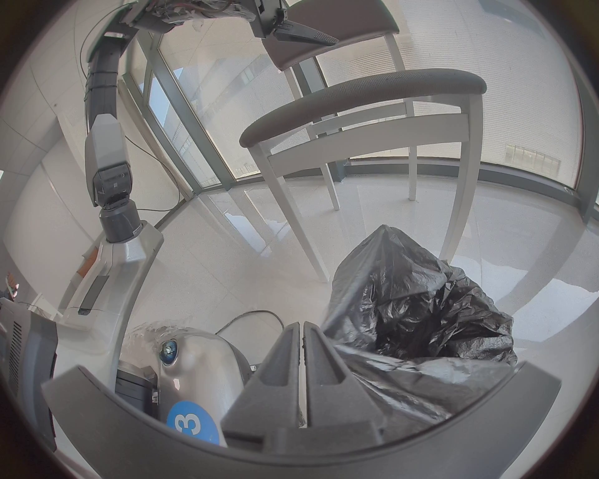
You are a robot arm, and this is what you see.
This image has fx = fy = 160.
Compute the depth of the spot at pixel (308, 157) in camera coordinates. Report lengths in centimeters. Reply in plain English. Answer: Looking through the camera, the spot at pixel (308, 157) is about 23.4 cm away.
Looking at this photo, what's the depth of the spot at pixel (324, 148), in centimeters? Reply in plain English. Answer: The distance from the camera to the spot at pixel (324, 148) is 21.8 cm.
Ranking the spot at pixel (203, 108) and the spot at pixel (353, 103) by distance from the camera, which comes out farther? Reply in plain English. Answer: Comparing the spot at pixel (203, 108) with the spot at pixel (353, 103), the object at greater depth is the spot at pixel (203, 108).
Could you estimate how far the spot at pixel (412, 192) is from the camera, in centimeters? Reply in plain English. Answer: From the lens, the spot at pixel (412, 192) is about 55.4 cm away.
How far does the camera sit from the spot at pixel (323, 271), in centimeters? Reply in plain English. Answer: Along the camera's viewing axis, the spot at pixel (323, 271) is 45.1 cm out.
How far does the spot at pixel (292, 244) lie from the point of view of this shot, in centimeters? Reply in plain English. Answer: Relative to the camera, the spot at pixel (292, 244) sits at a depth of 67.9 cm.
